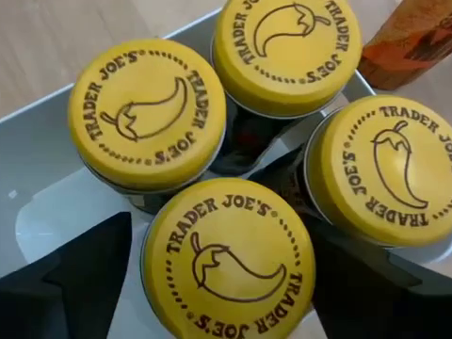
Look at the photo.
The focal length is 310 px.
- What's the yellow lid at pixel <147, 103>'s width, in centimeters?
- around 4.6cm
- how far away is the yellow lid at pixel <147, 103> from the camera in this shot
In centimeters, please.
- around 9.1cm
